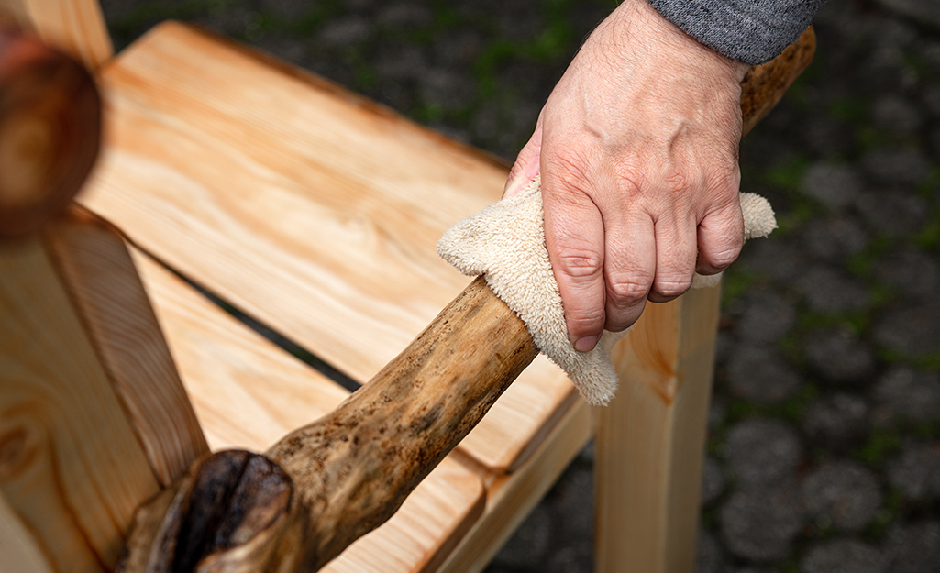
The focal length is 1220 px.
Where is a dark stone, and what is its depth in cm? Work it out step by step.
Pixel: (762, 452)
Opposite edges: (726, 448), (801, 454)
Apparent size = √((801 − 726)² + (454 − 448)²) = 75 px
Actual size ≈ 6.7 cm
Distance = focal length × actual size ÷ apparent size = 1220 × 6.7 ÷ 75 = 109.0 cm
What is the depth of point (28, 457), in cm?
43.0
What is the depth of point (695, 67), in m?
0.612
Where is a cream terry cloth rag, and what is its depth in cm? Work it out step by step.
Pixel: (536, 282)
Opposite edges: (440, 255), (713, 282)
Apparent size = √((713 − 440)² + (282 − 255)²) = 274 px
Actual size ≈ 13.0 cm
Distance = focal length × actual size ÷ apparent size = 1220 × 13.0 ÷ 274 = 57.9 cm
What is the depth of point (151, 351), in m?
0.459
